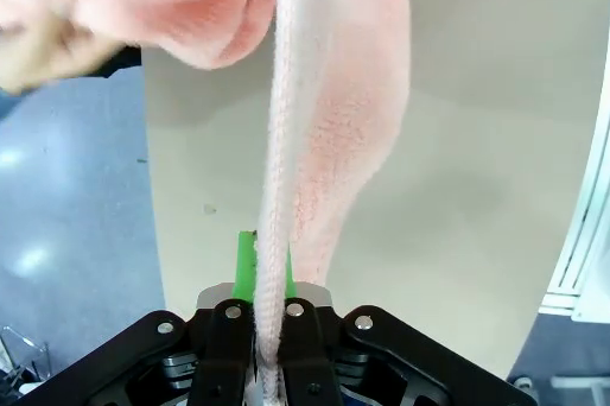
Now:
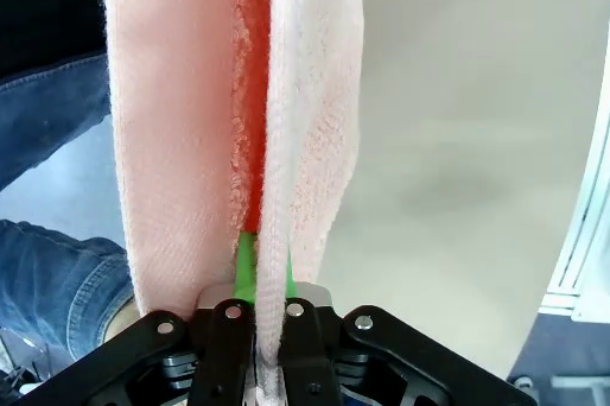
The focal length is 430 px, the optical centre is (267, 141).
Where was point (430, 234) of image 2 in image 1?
[431, 235]
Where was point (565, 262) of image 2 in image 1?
[565, 263]
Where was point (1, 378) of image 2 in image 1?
[1, 377]
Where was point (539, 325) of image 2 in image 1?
[539, 325]
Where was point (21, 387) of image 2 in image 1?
[21, 387]
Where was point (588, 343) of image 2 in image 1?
[587, 343]
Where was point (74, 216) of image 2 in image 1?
[74, 216]
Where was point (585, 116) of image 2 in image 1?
[586, 118]
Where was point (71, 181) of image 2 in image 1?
[71, 180]
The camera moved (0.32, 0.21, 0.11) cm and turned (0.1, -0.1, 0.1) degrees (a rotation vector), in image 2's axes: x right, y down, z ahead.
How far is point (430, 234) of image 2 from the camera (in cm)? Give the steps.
In image 1: (431, 235)
Lens distortion: too large to triangulate
Estimated depth ≈ 51.3 cm
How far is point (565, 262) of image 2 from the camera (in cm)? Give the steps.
In image 1: (565, 263)
Lens distortion: too large to triangulate
Estimated depth ≈ 58.8 cm
